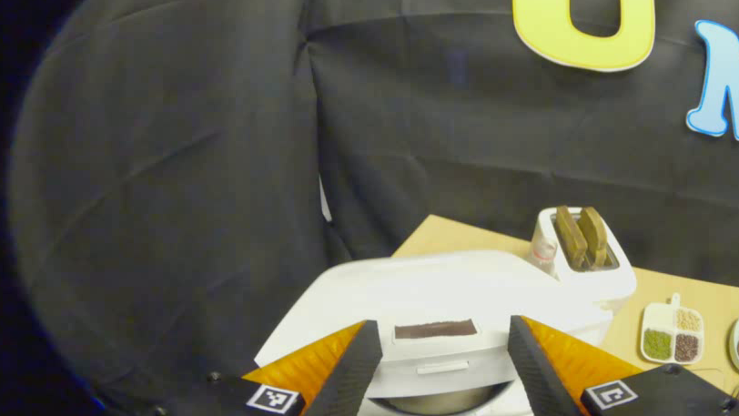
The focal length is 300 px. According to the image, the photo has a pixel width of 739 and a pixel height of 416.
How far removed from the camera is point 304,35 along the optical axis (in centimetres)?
53.2

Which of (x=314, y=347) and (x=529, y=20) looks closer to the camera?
(x=314, y=347)

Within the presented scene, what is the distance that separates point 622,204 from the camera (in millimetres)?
342

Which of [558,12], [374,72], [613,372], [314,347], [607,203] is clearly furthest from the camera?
[374,72]

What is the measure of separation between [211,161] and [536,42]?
59.7 cm

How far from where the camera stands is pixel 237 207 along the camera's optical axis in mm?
558

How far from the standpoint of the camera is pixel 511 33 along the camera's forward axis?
1.062ft

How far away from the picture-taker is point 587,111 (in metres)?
0.312

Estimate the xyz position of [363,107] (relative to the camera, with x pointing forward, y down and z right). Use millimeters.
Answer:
(545, -222, -19)

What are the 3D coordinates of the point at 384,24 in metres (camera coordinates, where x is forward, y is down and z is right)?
(0.433, -0.377, 0.005)

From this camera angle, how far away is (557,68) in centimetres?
31.0

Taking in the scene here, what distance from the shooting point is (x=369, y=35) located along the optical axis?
1.508 feet

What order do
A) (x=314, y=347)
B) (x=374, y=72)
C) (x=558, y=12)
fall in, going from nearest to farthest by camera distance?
(x=314, y=347), (x=558, y=12), (x=374, y=72)

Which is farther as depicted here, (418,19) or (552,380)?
(418,19)

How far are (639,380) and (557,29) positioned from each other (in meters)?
0.454

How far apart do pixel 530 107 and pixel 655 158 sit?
22.8 centimetres

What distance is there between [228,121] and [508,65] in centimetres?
50.6

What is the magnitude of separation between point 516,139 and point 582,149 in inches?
4.29

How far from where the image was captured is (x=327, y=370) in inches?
3.93

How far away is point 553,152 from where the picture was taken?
0.376 m

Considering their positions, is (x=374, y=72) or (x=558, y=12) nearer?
(x=558, y=12)

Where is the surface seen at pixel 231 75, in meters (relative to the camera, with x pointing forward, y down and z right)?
(0.465, -0.277, -0.285)

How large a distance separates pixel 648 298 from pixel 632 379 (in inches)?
12.74
